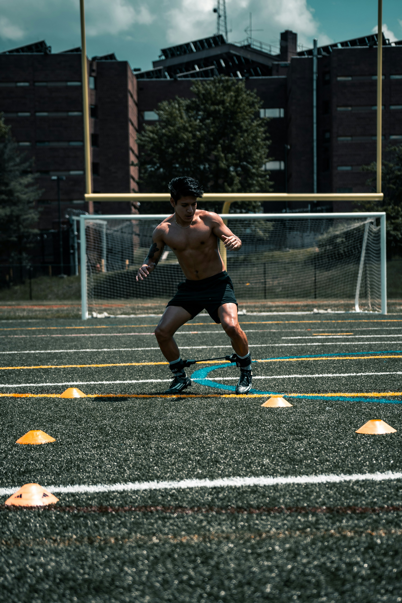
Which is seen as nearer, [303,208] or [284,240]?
[284,240]

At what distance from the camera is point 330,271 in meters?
22.4

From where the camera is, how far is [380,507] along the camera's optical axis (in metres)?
2.35

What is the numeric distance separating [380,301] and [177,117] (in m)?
20.3

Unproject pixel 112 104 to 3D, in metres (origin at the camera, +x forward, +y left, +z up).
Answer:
(45.62, 7.43, 16.49)

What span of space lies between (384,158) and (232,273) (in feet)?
72.7

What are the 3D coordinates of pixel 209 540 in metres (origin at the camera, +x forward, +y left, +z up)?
(2.09, -0.03, -0.92)

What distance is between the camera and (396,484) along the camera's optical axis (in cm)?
260

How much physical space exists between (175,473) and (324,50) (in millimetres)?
54337

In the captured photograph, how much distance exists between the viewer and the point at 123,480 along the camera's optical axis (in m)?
2.76

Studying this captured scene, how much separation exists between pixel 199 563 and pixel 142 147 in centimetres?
3241

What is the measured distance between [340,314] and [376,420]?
35.3 feet

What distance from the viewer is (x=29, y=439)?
350 centimetres

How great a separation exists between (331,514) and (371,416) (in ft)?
5.91

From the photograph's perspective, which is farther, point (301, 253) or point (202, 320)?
point (301, 253)

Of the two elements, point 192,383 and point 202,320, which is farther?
point 202,320

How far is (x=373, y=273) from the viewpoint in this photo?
16.2 metres

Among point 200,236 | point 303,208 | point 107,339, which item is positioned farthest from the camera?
point 303,208

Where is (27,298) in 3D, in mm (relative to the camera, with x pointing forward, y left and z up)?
(28906, 9199, 181)

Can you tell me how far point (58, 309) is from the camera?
19.0m

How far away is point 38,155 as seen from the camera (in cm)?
4622

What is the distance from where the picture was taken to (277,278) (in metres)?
24.5

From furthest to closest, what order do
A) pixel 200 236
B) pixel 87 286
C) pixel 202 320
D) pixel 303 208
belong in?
pixel 303 208 → pixel 87 286 → pixel 202 320 → pixel 200 236
